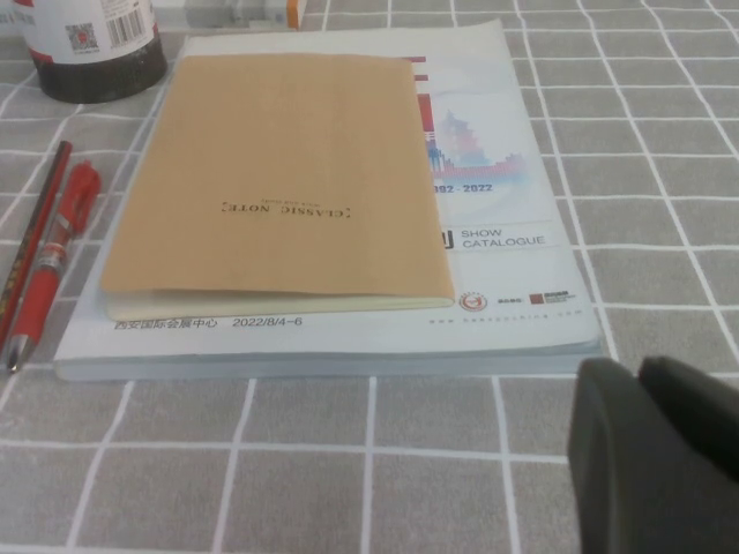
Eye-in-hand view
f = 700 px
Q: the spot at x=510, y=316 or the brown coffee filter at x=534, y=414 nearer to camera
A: not in this picture
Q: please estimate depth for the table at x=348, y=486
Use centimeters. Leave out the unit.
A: 24.3
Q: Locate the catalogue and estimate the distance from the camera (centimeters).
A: x=497, y=173, 36.3 centimetres
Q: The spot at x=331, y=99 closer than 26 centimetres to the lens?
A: no
